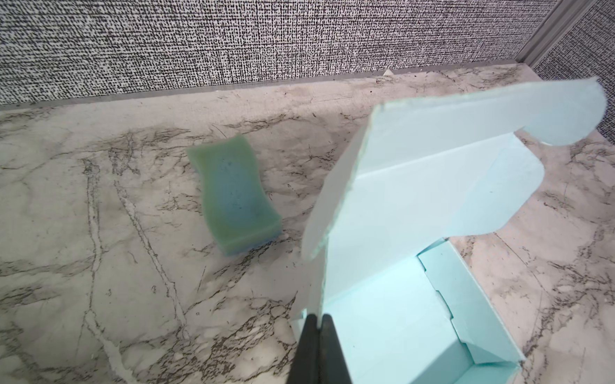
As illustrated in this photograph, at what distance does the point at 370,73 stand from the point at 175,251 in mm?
388

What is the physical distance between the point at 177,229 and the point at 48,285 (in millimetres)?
100

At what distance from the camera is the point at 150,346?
18.9 centimetres

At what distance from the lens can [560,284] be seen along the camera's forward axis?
250 millimetres

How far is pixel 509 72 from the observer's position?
17.97 inches

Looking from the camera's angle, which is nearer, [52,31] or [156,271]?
[156,271]

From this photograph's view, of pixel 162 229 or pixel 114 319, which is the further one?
pixel 162 229

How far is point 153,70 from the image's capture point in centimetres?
33.1

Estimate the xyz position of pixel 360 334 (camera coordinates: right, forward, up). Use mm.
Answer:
(44, 187, -108)

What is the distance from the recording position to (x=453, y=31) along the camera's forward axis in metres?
0.425

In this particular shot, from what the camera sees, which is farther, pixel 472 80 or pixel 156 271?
pixel 472 80

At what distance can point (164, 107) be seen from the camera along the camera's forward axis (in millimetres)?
309

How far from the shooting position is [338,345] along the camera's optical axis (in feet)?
0.244

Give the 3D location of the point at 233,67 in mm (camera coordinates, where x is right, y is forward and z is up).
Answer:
(-109, 359, 174)

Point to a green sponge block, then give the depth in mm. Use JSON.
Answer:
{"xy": [233, 197], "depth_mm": 223}

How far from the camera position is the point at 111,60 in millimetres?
309

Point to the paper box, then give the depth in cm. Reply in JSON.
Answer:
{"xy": [405, 306], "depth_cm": 20.3}

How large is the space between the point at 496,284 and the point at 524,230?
0.091 meters

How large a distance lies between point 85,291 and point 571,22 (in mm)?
856
